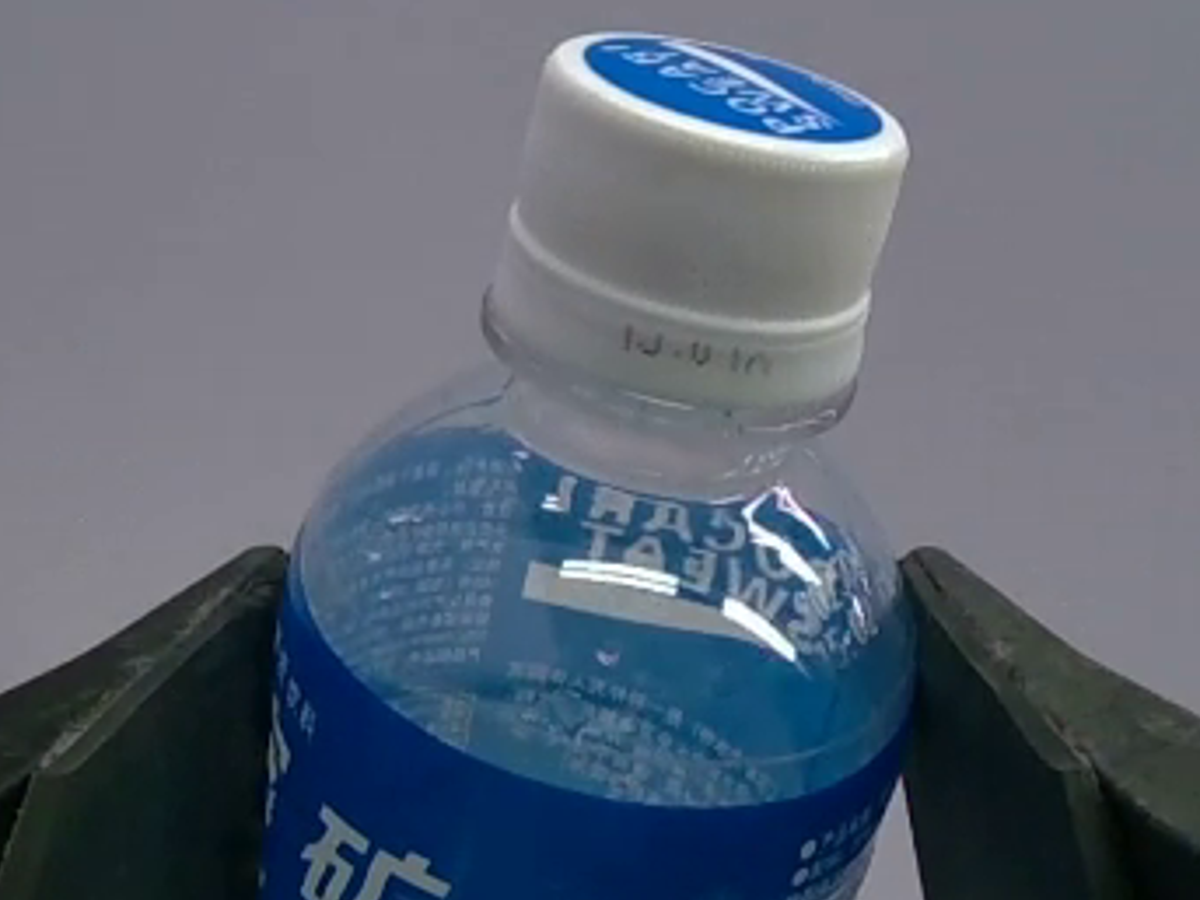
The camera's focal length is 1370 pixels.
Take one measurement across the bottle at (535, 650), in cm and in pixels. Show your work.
Real size ≈ 5.8 cm
Endpoints: (277, 624), (911, 690)
Size in pixels = √((911 - 277)² + (690 - 624)²) = 637 px
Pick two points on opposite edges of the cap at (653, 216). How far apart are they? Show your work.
Real size ≈ 3.1 cm
Endpoints: (516, 184), (873, 269)
Size in pixels = √((873 - 516)² + (269 - 184)²) = 367 px
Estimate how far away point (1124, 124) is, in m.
0.465
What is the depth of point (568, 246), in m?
0.111
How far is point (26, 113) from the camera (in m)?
0.463
